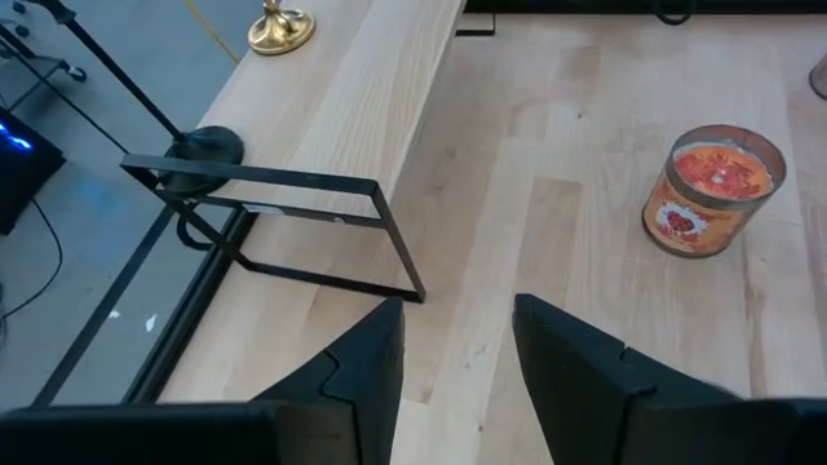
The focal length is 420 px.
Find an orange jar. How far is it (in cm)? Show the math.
Location: (725, 169)
Edges: (671, 155), (746, 222)
Apparent size = sqrt((746 - 671)^2 + (222 - 155)^2) = 101 px
Physical size ≈ 7.5 cm
Depth = focal length * physical size / apparent size = 420 * 7.5 / 101 = 31.2 cm
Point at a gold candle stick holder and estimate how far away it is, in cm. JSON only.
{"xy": [282, 30], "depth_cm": 39.0}
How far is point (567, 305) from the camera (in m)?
0.372
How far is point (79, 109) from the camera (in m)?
2.207
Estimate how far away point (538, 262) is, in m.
0.397
